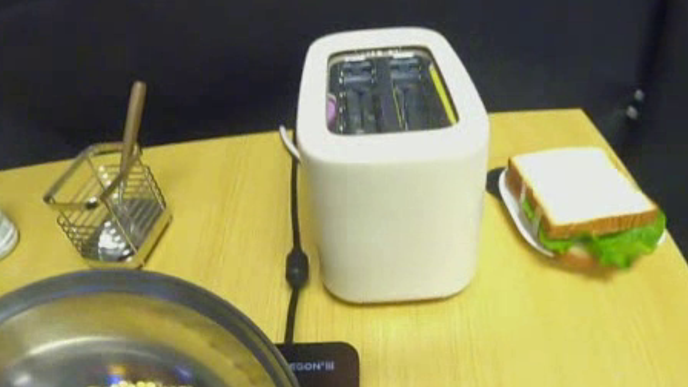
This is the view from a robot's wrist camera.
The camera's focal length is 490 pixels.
Scanning the picture right to left like Arabic text, which would you reach first, the white toaster or the sandwich?
1) the sandwich
2) the white toaster
Answer:
1) the sandwich
If this picture were rotated 180 degrees, would the white toaster end up to the left or right of the sandwich?
1) right
2) left
Answer:
1) right
